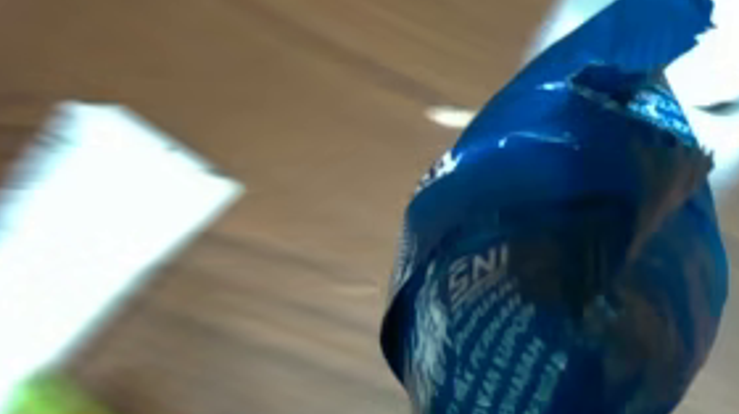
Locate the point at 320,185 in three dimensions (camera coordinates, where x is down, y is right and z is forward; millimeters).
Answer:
(-10, -20, 406)

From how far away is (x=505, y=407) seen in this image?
7.3 cm

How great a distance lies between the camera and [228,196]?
16.25 inches

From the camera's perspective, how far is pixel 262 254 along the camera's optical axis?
0.402 meters

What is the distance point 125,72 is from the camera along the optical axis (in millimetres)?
441

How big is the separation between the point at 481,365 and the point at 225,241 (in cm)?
34.0

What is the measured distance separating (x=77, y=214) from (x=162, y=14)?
0.348 ft

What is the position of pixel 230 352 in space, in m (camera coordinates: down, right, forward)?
(0.063, -0.058, 0.393)

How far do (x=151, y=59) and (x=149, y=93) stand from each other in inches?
0.72

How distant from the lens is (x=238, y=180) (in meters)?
0.414

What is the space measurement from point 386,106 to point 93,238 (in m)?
0.144

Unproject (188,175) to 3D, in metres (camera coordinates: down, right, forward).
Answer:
(-0.015, -0.080, 0.417)

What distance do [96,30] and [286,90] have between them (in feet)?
0.335

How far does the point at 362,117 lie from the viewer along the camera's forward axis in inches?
16.17

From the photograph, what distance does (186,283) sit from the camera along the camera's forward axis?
1.331 ft

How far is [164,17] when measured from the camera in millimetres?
445

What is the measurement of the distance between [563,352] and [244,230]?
1.124ft

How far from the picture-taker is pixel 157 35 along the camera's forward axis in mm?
443
